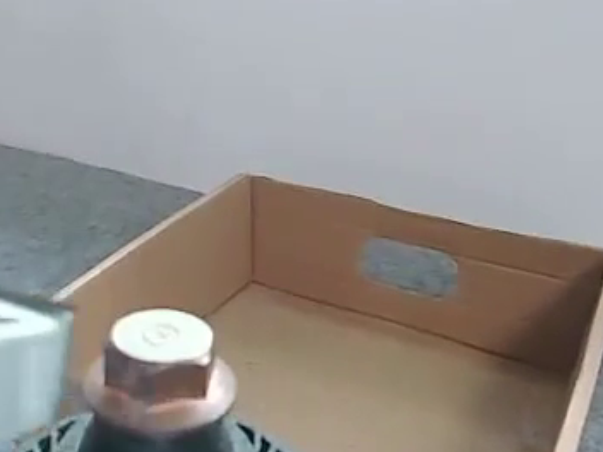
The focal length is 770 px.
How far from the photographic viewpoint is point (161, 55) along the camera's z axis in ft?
1.845

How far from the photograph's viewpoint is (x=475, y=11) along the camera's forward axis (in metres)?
0.460

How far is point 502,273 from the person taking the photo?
1.239 ft

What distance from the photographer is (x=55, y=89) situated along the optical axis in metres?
0.620

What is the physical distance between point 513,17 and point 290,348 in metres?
0.225

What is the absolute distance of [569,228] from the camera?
47.8cm

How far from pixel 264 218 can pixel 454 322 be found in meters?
0.117

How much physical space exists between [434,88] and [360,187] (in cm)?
8.2

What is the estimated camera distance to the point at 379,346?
39.2cm

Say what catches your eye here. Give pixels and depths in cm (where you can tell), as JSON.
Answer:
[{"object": "copper bolt", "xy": [158, 360], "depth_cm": 10.4}, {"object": "cardboard box", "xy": [569, 392]}]

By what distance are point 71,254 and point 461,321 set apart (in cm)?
24.4

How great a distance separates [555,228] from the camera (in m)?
0.481

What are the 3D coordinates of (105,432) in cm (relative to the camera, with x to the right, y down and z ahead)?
(-2.8, 3.0, 10.8)

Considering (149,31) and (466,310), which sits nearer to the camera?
(466,310)

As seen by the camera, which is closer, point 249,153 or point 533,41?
point 533,41

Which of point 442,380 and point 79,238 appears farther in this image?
point 79,238

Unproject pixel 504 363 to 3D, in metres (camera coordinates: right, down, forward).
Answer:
(0.100, 0.068, 0.385)

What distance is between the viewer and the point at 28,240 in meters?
0.498
